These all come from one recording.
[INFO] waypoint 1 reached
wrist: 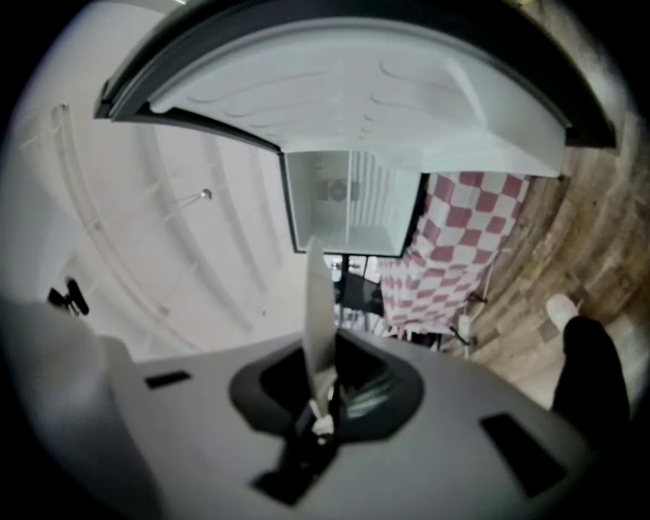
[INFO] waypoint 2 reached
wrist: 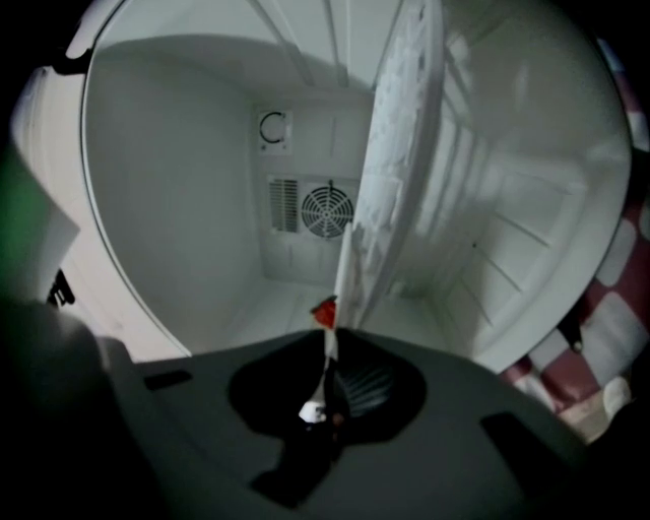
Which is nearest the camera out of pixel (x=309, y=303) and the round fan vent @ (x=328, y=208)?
the round fan vent @ (x=328, y=208)
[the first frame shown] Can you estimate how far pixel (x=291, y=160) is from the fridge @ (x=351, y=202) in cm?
33.1 centimetres
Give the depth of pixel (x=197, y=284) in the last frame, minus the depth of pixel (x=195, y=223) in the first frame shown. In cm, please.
-195.3 centimetres
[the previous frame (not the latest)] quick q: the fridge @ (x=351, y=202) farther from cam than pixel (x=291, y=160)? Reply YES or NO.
YES
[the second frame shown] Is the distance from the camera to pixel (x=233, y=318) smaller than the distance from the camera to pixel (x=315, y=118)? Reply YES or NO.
NO
